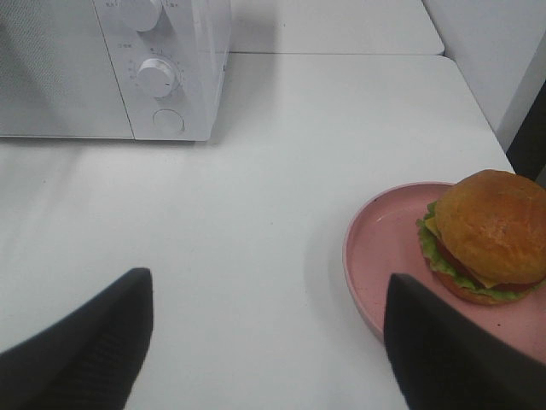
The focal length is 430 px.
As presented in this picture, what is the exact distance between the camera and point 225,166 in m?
0.498

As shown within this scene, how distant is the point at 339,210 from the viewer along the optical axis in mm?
448

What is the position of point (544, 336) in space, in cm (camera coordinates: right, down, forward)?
(21.7, 11.7, 34.3)

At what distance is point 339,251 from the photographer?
413mm

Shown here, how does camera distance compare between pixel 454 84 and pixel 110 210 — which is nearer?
pixel 110 210

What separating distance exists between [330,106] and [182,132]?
7.90 inches

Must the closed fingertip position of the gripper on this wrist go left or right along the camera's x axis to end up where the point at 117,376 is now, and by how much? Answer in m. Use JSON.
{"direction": "left", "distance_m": 0.034}

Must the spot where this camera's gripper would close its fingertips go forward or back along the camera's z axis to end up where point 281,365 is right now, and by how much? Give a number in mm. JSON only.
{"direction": "forward", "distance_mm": 221}

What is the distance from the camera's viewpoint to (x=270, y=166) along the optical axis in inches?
19.43

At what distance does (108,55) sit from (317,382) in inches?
13.85

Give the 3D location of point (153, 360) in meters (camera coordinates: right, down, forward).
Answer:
(-0.096, 0.137, 0.347)

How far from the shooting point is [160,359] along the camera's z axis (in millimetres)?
346

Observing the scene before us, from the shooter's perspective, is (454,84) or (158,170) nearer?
(158,170)

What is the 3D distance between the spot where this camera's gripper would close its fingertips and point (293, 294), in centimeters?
27.0

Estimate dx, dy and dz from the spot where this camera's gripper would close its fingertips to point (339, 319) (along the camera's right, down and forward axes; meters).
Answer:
(0.056, 0.080, 0.246)

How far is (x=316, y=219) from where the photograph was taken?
0.440 metres

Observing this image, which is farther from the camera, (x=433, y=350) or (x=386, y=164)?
(x=386, y=164)

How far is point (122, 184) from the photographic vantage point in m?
0.478

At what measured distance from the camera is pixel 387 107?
0.566 metres

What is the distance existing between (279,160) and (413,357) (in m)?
0.397

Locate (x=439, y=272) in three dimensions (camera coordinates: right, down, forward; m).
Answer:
(0.147, 0.073, 0.380)

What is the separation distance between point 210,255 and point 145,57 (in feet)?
0.673

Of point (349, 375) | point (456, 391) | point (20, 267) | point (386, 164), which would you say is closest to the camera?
point (456, 391)

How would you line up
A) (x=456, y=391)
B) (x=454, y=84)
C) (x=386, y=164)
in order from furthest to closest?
(x=454, y=84), (x=386, y=164), (x=456, y=391)

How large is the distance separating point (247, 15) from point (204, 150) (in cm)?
35.3

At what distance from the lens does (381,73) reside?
620mm

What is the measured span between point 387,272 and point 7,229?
0.380 m
